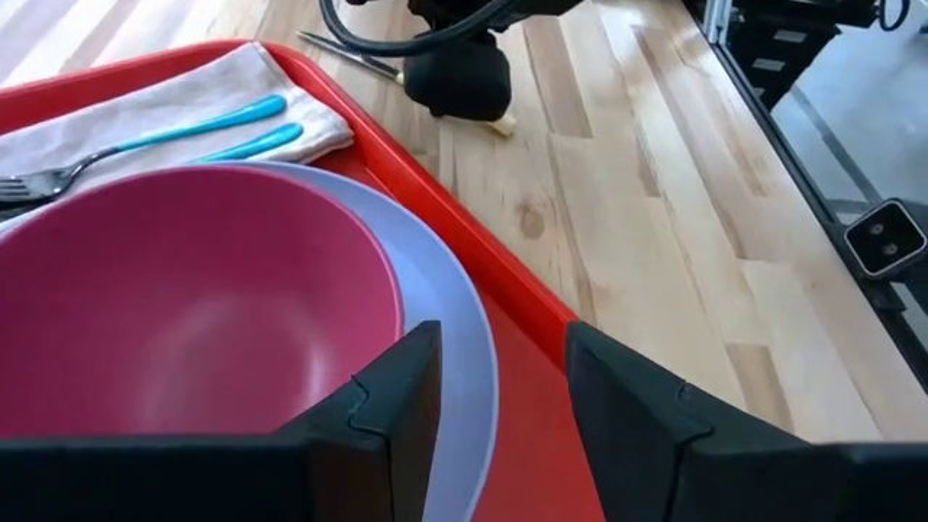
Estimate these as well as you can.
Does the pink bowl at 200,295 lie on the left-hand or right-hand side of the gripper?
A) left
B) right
A
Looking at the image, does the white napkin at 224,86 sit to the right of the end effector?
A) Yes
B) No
B
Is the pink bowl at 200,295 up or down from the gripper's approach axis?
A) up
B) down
B
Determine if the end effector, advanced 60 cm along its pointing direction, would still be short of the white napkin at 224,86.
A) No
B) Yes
A
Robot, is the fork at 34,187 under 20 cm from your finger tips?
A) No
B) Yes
A
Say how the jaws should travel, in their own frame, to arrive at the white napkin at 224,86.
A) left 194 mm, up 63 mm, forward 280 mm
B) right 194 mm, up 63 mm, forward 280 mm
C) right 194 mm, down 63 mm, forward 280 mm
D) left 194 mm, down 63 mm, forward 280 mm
A
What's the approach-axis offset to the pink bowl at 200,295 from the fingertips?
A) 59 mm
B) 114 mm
B
